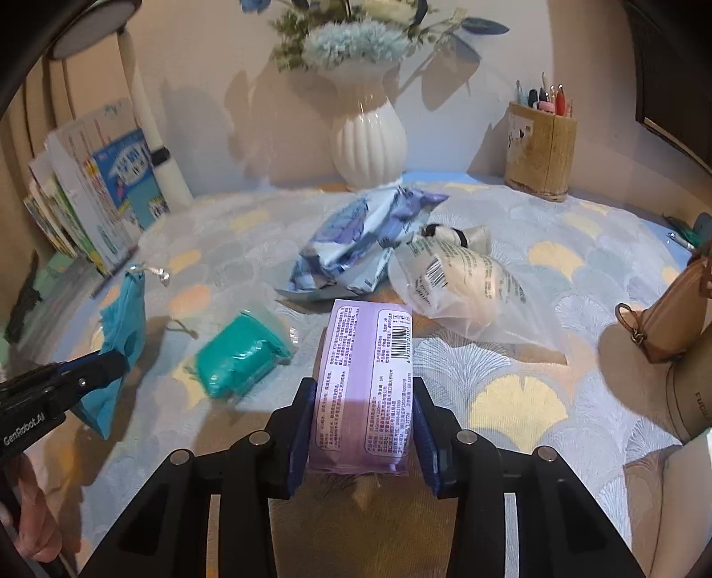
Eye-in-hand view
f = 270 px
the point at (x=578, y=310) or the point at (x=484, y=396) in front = The point at (x=484, y=396)
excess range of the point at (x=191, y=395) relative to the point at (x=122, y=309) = 27mm
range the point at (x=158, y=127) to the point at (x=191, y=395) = 496mm
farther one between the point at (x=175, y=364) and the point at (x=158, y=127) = The point at (x=158, y=127)
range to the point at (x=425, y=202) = 178mm
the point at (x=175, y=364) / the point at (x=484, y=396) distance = 201mm
